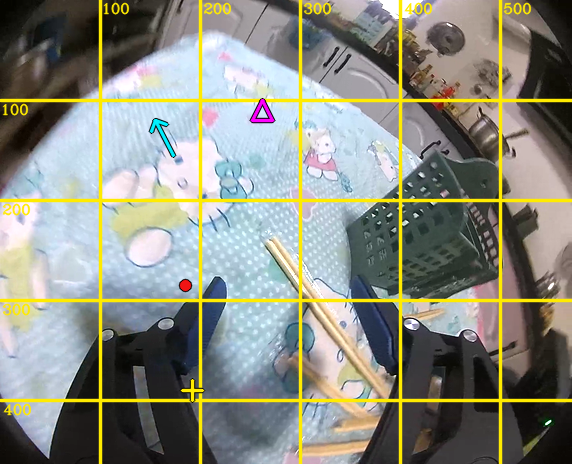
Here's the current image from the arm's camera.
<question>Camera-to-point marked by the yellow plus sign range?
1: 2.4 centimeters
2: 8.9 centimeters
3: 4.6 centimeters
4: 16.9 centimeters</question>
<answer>2</answer>
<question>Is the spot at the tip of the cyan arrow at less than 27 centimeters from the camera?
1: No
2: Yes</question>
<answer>2</answer>
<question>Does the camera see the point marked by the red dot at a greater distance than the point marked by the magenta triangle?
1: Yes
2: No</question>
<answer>2</answer>
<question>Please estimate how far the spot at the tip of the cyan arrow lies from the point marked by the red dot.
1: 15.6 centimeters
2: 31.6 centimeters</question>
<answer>1</answer>
